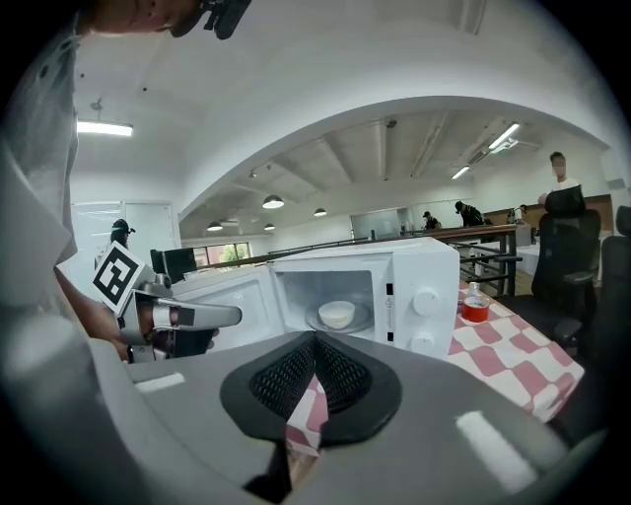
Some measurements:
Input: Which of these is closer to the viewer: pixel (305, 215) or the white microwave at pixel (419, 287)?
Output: The white microwave at pixel (419, 287).
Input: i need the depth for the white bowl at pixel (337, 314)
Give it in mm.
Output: 368 mm from the camera.
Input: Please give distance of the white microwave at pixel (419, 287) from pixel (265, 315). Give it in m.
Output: Around 0.398 m, point to point.
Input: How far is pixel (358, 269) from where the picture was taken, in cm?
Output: The camera is 27.9 cm from pixel (358, 269).
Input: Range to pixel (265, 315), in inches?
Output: It's roughly 16.3 in from the lens.
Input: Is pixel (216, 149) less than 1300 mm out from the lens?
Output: No
